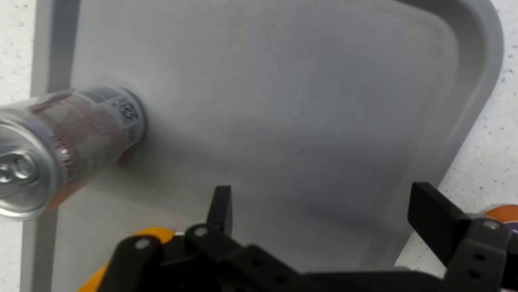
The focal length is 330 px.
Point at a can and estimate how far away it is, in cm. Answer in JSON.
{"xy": [45, 139], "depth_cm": 15.6}
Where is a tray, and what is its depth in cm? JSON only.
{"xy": [312, 98], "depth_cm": 24.5}
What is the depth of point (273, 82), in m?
0.24
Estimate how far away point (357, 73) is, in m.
0.24
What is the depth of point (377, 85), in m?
0.24
